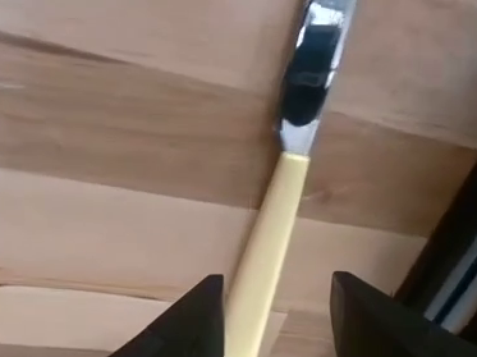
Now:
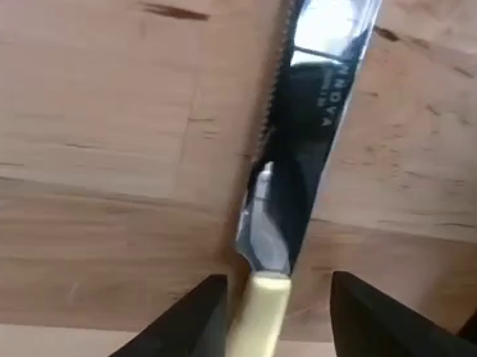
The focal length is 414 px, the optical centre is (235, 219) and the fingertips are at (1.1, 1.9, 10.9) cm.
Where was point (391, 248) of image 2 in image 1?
[387, 142]
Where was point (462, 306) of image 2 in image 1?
[440, 198]
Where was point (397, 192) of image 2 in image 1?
[391, 95]
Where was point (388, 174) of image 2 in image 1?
[385, 80]
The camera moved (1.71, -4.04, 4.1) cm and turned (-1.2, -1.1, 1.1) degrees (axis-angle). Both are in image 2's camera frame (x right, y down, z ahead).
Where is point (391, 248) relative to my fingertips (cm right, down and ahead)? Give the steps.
Same point in image 1: (387, 142)
Lens distortion: small
Corrected for the turn = (387, 142) rotated by (1.2, 1.1, -1.1) degrees = (395, 129)
Parallax in y = 129 - 248 = -119 px
Pixels from centre = 129 - 219 = -90 px
Depth = (focal length * move down - pixels from centre * move ahead) / parallax = (414 * (-4.04) - (-90) * 4.1) / (-119) = (-1672.56 - (-369)) / (-119) = -1303.56 / (-119) = 11.0 cm
Right of the camera = (x - centre x) * depth / focal length = (391 - 235) * 11.0 / 414 = 4.1 cm
Down from the camera = (y - centre y) * depth / focal length = (248 - 219) * 11.0 / 414 = 0.8 cm
Offset = (right, down, depth) - fingertips = (4.1, 0.8, 11.0) - (1.1, 1.9, 10.9) = (3.0, -1.1, 0.1) cm
Between the fingers? maybe
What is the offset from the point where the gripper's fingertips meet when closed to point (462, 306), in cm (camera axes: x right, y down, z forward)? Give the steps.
Same point in image 1: (440, 198)
Lens distortion: small
Corrected for the turn = (440, 198) rotated by (1.2, 1.1, -1.1) degrees = (450, 185)
Parallax in y = 185 - 306 = -121 px
Pixels from centre = 185 - 219 = -34 px
Depth = (focal length * move down - pixels from centre * move ahead) / parallax = (414 * (-4.04) - (-34) * 4.1) / (-121) = (-1672.56 - (-139.4)) / (-121) = -1533.16 / (-121) = 12.7 cm
Right of the camera = (x - centre x) * depth / focal length = (462 - 235) * 12.7 / 414 = 7.0 cm
Down from the camera = (y - centre y) * depth / focal length = (306 - 219) * 12.7 / 414 = 2.7 cm
Offset = (right, down, depth) - fingertips = (7.0, 2.7, 12.7) - (1.1, 1.9, 10.9) = (5.9, 0.8, 1.8) cm
Between the fingers? no
